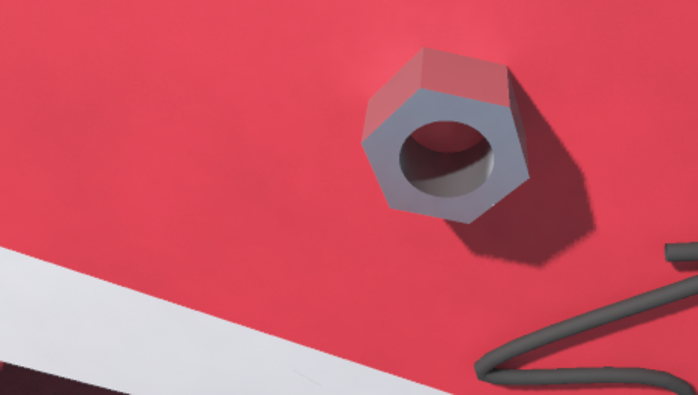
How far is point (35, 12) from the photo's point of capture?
0.696 feet

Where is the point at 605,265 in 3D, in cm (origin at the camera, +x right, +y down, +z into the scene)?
(8.2, 2.1, 24.4)

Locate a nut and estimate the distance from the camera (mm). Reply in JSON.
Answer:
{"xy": [443, 173], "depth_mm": 216}

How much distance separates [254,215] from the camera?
0.248 m

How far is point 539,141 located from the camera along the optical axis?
21.8 centimetres

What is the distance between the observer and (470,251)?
247 mm

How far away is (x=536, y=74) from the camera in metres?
0.205

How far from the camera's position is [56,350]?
0.305 meters

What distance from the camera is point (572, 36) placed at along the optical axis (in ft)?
0.646

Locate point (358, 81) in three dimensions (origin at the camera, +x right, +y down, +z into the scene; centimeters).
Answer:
(0.3, -3.1, 21.3)

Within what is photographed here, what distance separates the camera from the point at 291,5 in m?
0.202
